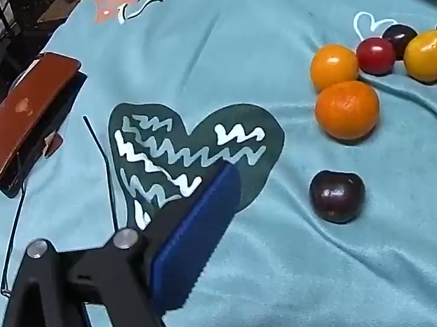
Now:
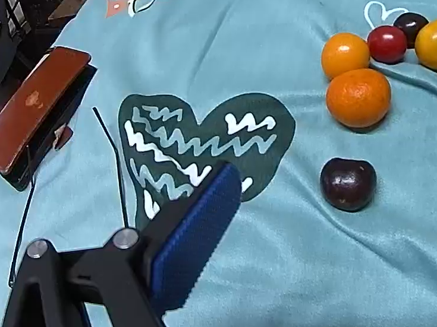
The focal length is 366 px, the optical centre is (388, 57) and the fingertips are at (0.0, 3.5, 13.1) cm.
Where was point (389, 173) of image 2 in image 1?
[377, 185]
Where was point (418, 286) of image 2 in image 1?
[406, 296]
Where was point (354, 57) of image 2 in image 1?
[342, 69]
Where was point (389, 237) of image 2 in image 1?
[377, 248]
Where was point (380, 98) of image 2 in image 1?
[369, 110]
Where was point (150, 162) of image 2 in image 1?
[141, 172]
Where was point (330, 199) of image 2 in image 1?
[319, 211]
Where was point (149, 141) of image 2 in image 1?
[139, 151]
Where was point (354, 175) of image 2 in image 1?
[343, 188]
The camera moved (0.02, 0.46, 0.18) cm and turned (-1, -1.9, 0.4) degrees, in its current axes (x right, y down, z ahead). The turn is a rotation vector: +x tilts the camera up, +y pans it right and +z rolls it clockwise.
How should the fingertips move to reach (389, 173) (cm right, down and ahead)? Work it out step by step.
In image 1: (377, 185)
Lens distortion: small
With the camera's turn undone = (377, 185) rotated by (1, 1.9, -0.4) degrees = (390, 178)
Disparity in y = 178 - 173 = 5 px, too small to triangulate
Estimated depth ~ 22.4 cm
Right of the camera ~ 0.1 cm
Down from the camera ~ 7.3 cm
Offset = (right, down, depth) - fingertips = (0.1, 7.3, 22.4) - (0.0, 3.5, 13.1) = (0.1, 3.8, 9.3) cm
Would the fingertips close on that exact spot? no
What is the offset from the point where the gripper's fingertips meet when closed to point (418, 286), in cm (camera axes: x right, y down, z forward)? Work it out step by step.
In image 1: (406, 296)
Lens distortion: too large to triangulate
Estimated depth ~ 16.5 cm
Right of the camera ~ 1.6 cm
Down from the camera ~ 12.1 cm
Offset = (right, down, depth) - fingertips = (1.6, 12.1, 16.5) - (0.0, 3.5, 13.1) = (1.6, 8.6, 3.4) cm
Would the fingertips close on that exact spot? no
